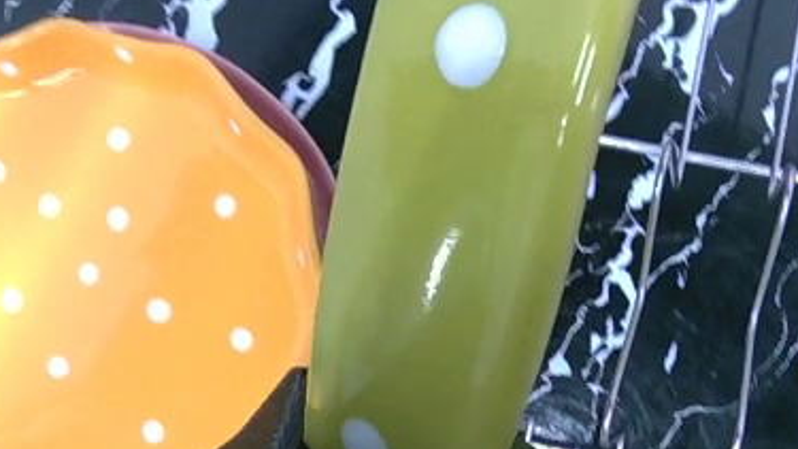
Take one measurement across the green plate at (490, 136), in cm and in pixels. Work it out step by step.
True size ≈ 2.6 cm
Opposite edges: (356, 99), (592, 165)
Size in pixels = √((592 - 356)² + (165 - 99)²) = 245 px
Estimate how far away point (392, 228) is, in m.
0.085
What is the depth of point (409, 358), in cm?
8.9
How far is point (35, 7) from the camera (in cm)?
33.0
